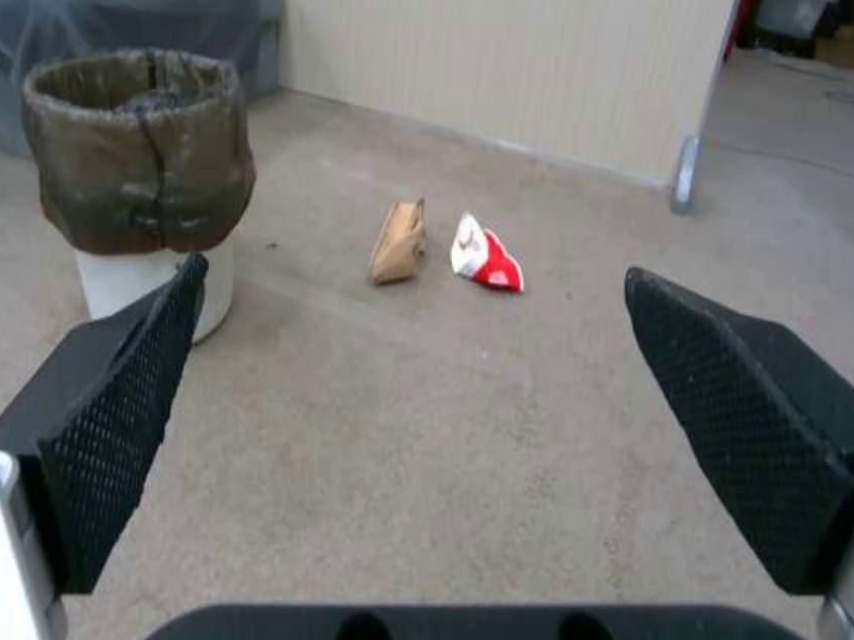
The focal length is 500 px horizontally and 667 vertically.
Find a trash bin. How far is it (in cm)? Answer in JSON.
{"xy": [141, 176], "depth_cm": 55.7}
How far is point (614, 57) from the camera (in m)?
1.268
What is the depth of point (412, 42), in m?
1.457
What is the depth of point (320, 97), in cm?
163.0
